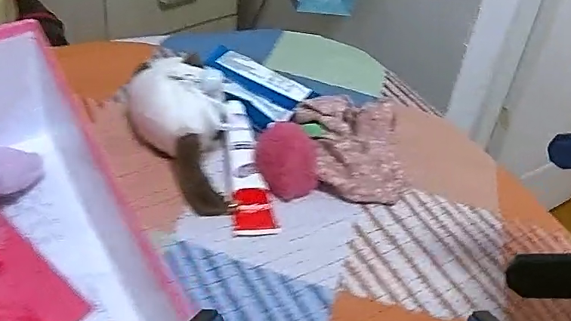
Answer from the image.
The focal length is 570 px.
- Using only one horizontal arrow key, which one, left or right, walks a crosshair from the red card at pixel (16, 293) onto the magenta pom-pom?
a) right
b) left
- a
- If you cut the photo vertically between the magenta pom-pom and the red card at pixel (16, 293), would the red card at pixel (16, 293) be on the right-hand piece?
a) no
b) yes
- a
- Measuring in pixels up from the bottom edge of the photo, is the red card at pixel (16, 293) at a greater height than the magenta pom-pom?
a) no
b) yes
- a
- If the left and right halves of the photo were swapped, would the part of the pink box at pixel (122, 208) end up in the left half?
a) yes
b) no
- b
